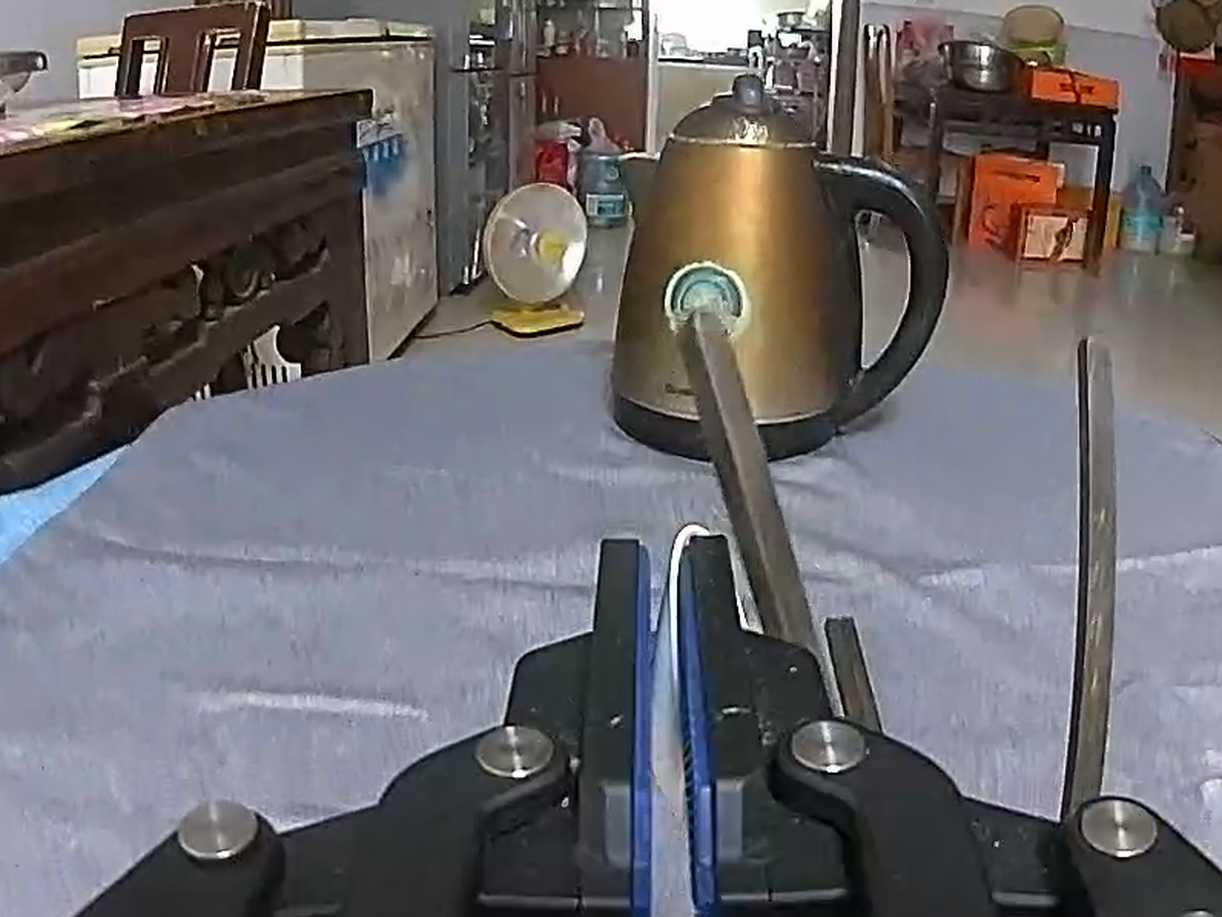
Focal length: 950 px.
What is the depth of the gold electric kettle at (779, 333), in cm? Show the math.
Physical size ≈ 21.9 cm
Edges: (774, 457), (789, 108)
Apparent size = sqrt((789 - 774)^2 + (457 - 108)^2) = 349 px
Depth = focal length * physical size / apparent size = 950 * 21.9 / 349 = 59.6 cm
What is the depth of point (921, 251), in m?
0.572
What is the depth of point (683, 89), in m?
4.939
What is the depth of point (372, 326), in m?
2.269
